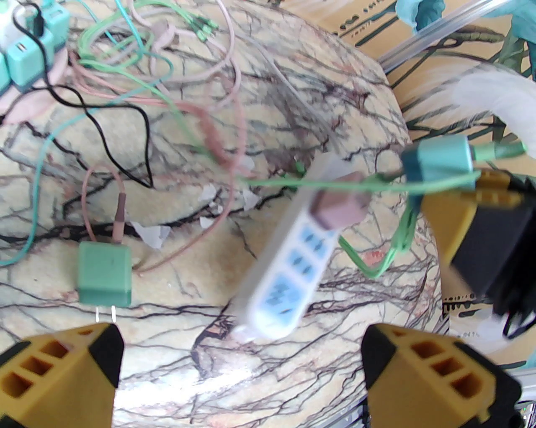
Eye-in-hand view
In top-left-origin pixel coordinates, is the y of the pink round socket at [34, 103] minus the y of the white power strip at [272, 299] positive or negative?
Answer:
negative
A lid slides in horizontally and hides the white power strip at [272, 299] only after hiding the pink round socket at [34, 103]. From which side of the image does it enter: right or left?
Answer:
left
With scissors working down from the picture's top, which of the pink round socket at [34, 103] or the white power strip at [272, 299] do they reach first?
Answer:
the pink round socket
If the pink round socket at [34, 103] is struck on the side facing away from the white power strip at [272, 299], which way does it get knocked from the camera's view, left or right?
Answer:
right
